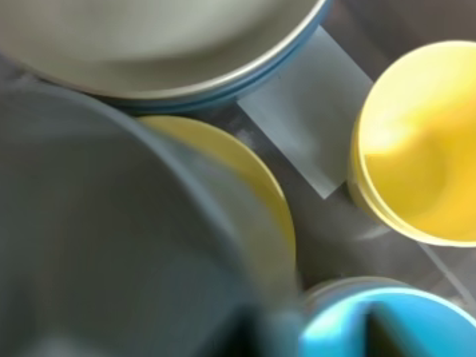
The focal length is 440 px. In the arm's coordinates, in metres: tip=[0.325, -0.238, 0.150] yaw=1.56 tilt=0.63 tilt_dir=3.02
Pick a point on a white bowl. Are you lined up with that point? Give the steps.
White bowl: pixel (142, 14)
Where the gripper would land if it went straight down: (275, 274)
Gap right in the picture ≈ -0.076 m
Gap up in the picture ≈ 0.138 m
Picture right, in the arm's axes = (cos(yaw), sin(yaw)) = (cos(1.56), sin(1.56)) = (0.011, 1.000)
Picture up, in the arm's axes = (-sin(yaw), cos(yaw)) = (-1.000, 0.011)
Move = gap right × picture right + gap up × picture up = -0.076 × (0.011, 1.000) + 0.138 × (-1.000, 0.011) = (-0.139, -0.074) m
Target = tip + move = (0.325, -0.238) + (-0.139, -0.074) = (0.186, -0.312) m
Length of the move = √((-0.139)² + (-0.074)²) = 0.157 m
Lined up (within 0.02 m)? 0.157 ≥ 0.02, so no
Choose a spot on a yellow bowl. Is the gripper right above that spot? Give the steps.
Yellow bowl: pixel (460, 155)
Where the gripper would land if it went straight down: (275, 274)
Gap right in the picture ≈ 0.091 m
Gap up in the picture ≈ 0.063 m
Picture right, in the arm's axes = (cos(yaw), sin(yaw)) = (cos(1.56), sin(1.56)) = (0.011, 1.000)
Picture up, in the arm's axes = (-sin(yaw), cos(yaw)) = (-1.000, 0.011)
Move = gap right × picture right + gap up × picture up = 0.091 × (0.011, 1.000) + 0.063 × (-1.000, 0.011) = (-0.062, 0.092) m
Target = tip + move = (0.325, -0.238) + (-0.062, 0.092) = (0.263, -0.146) m
Length of the move = √((-0.062)² + 0.092²) = 0.111 m
Lined up (within 0.02 m)? 0.111 ≥ 0.02, so no
